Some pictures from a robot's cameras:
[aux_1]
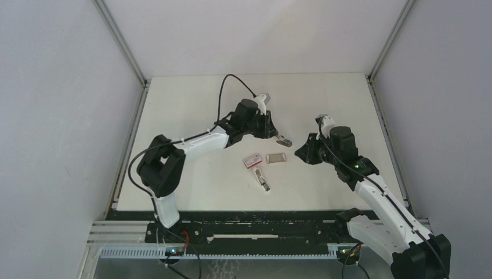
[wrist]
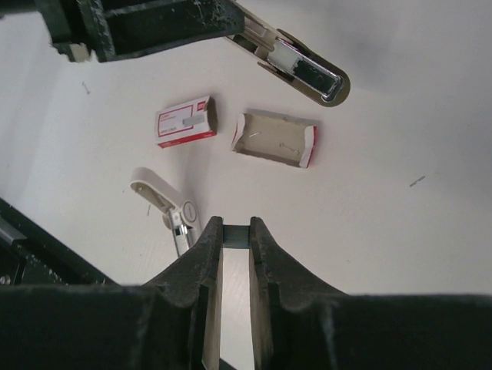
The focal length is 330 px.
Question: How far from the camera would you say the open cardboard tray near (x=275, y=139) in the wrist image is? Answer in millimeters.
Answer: around 304 millimeters

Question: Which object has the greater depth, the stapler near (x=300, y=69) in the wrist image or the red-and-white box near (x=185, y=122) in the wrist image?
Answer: the red-and-white box

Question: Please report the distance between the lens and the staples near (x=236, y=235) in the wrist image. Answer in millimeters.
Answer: around 143 millimeters

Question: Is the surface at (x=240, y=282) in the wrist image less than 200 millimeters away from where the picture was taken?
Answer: nope

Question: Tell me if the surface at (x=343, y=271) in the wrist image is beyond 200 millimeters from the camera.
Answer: yep

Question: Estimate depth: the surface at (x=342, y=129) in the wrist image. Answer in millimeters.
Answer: around 279 millimeters

